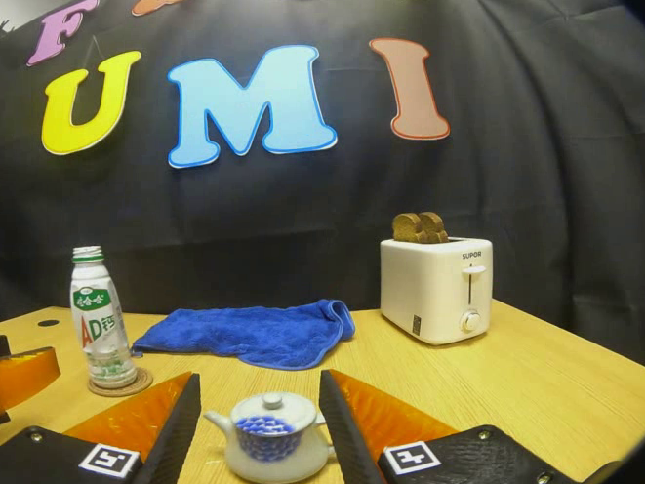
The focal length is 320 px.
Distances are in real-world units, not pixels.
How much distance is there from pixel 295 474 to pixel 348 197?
574mm

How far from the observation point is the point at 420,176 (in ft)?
2.192

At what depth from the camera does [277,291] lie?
0.654m

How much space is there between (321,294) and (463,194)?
1.383 ft

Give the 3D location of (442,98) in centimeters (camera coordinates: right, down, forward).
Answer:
(32.0, -39.5, 66.2)

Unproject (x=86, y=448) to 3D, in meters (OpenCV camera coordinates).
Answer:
(-0.061, 0.069, 0.050)

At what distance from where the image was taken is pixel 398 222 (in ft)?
1.873

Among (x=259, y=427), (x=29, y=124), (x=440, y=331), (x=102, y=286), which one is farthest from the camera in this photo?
(x=29, y=124)

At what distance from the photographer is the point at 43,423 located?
0.168m

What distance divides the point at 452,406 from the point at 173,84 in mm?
849

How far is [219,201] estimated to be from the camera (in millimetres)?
623

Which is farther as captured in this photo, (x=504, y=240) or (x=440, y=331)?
(x=504, y=240)

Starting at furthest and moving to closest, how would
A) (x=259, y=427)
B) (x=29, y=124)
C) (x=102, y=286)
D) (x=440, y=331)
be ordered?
(x=29, y=124), (x=440, y=331), (x=102, y=286), (x=259, y=427)

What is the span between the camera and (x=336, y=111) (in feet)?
2.074

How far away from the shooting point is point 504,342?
0.401m

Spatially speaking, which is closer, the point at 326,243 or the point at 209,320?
the point at 209,320

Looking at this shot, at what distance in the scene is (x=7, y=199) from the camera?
0.521m

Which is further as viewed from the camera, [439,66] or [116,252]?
[439,66]

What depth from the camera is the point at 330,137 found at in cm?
62.9

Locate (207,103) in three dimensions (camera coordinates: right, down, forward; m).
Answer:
(-0.242, -0.356, 0.600)

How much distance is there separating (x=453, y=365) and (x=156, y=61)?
934 mm

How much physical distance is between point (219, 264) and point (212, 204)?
0.149 meters

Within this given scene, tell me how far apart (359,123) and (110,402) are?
71.7 centimetres
